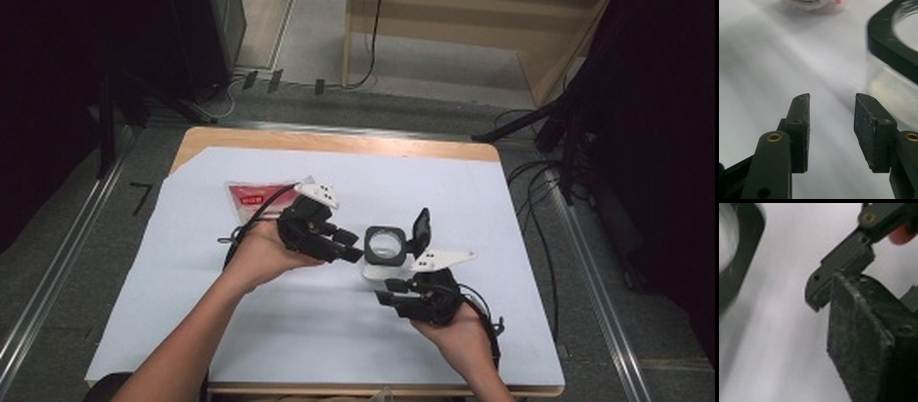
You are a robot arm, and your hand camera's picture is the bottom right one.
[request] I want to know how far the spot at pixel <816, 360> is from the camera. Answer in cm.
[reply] 26.3
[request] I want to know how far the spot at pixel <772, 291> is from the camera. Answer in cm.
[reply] 27.1
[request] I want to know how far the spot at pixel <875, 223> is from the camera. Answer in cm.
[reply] 19.4
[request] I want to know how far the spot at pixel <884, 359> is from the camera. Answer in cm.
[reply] 7.9
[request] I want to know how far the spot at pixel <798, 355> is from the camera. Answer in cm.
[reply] 25.8
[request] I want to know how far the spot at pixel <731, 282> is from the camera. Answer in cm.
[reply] 15.9
